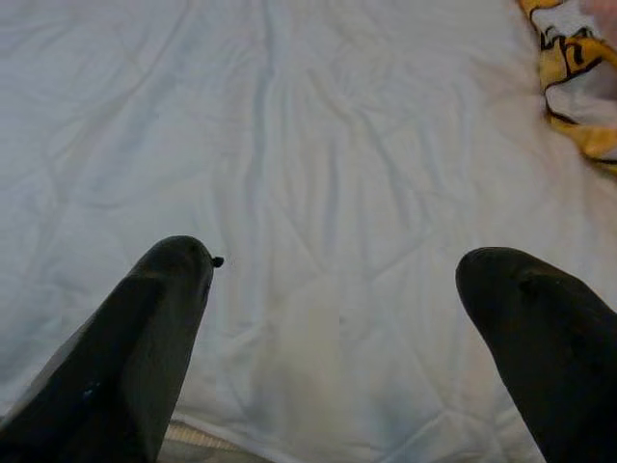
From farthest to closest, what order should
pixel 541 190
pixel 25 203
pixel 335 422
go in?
pixel 541 190, pixel 25 203, pixel 335 422

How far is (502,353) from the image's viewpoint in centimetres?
8.6

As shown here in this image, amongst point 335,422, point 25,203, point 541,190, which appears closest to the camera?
point 335,422

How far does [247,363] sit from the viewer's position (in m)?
0.243

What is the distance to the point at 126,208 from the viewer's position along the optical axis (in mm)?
272

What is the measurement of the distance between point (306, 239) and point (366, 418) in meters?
0.119

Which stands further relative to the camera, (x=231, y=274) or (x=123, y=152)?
(x=123, y=152)

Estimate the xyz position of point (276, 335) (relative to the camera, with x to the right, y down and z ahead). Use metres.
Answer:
(-0.021, 0.068, 0.247)

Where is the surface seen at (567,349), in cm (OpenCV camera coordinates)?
(4.3, 2.0, 6.6)

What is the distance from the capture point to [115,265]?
254 mm

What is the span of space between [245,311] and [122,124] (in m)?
0.184

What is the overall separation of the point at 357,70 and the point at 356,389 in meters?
0.289

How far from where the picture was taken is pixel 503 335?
8.4 centimetres

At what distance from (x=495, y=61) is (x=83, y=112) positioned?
0.400m

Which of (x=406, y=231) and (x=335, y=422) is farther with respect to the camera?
(x=406, y=231)

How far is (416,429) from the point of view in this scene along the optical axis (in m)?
0.233

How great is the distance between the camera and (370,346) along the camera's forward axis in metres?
0.245

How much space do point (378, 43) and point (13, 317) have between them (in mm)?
395

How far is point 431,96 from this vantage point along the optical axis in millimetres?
368

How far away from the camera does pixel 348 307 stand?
0.254 metres

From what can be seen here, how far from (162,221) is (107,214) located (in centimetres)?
3.8

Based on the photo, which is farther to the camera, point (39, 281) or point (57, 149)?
point (57, 149)

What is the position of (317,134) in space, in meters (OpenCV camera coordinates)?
(0.007, -0.078, 0.325)
